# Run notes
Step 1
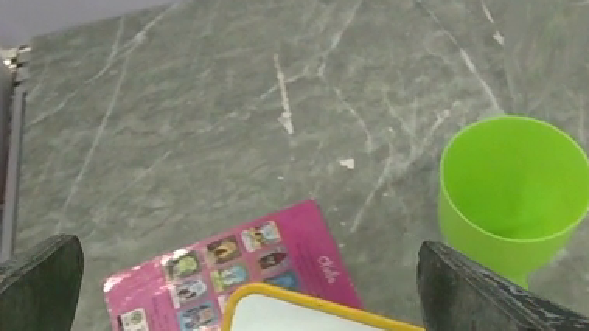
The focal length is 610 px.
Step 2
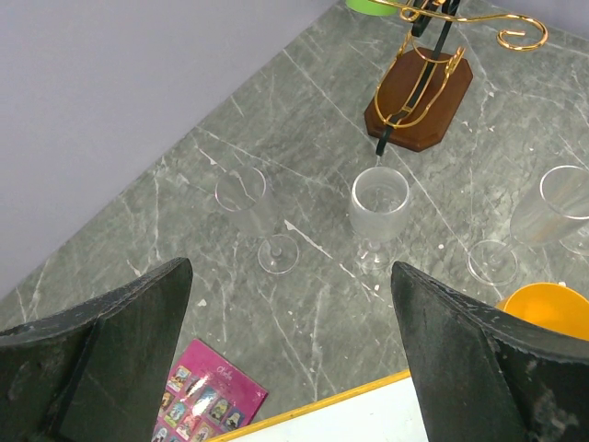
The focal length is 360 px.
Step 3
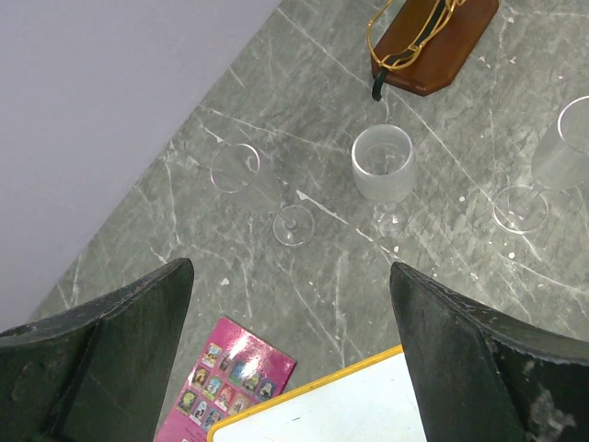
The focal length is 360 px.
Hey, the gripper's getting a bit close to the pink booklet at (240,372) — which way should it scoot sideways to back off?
right
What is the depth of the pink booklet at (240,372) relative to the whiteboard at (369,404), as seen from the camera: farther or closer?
farther
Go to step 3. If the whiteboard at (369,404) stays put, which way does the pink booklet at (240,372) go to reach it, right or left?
right
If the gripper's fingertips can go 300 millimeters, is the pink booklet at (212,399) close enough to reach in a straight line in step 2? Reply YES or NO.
NO.
